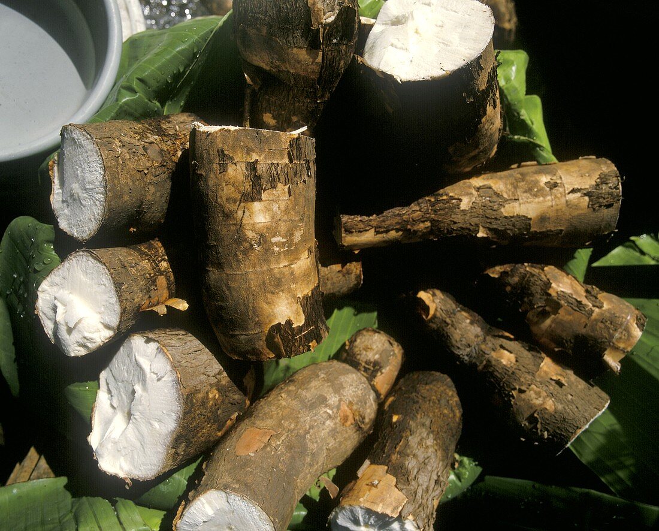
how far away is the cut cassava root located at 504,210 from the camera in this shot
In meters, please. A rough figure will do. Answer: Roughly 0.39 m
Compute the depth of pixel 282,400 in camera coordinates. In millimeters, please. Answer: Roughly 374 mm
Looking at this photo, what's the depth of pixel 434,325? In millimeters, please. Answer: Roughly 408 mm
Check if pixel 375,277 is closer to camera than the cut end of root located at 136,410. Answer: No
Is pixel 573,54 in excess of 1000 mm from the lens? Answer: No
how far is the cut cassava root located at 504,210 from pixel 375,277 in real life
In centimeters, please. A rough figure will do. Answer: Roughly 12 cm
